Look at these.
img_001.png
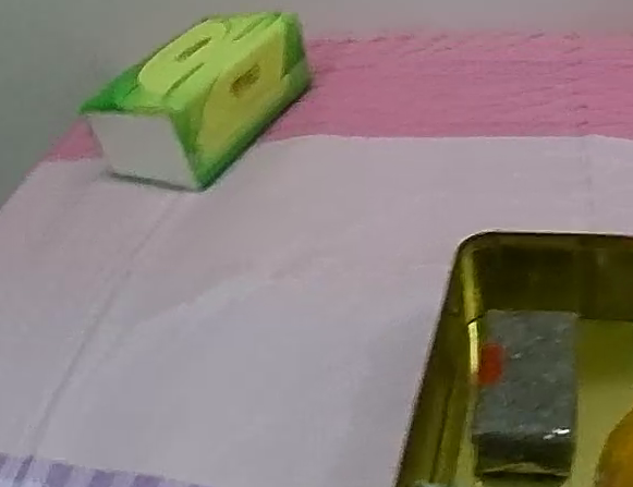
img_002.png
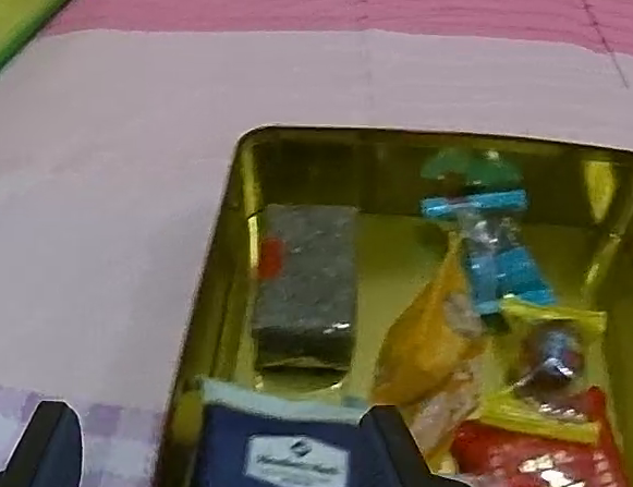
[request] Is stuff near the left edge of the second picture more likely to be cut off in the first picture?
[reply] no
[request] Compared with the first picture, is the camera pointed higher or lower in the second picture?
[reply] lower
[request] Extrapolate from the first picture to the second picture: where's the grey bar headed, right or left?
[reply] left
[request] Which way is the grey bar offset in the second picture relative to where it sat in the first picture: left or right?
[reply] left
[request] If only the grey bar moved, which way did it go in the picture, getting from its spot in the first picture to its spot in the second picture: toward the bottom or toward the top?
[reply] toward the top
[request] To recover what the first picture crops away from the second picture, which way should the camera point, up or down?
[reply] down
